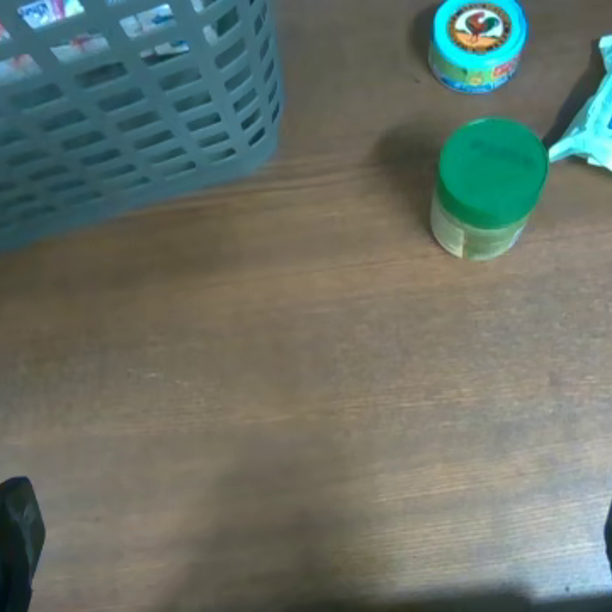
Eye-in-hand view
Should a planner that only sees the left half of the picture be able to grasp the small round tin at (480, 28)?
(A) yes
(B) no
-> B
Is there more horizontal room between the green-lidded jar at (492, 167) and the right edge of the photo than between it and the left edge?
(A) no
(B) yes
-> A
